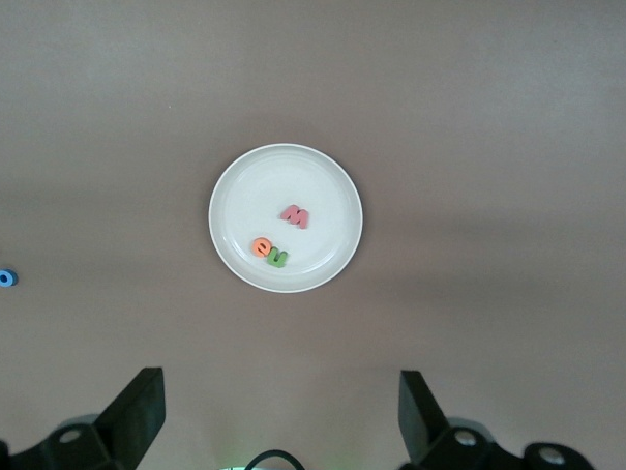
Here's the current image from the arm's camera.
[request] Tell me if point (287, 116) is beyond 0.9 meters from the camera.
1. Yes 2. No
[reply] 2
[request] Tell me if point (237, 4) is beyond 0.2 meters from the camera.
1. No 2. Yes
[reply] 2
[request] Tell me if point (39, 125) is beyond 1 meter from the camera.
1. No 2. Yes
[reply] 1
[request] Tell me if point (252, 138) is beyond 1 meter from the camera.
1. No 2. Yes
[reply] 1
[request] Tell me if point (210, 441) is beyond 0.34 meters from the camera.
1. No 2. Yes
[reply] 2
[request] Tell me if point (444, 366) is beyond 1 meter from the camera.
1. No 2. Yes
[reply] 1
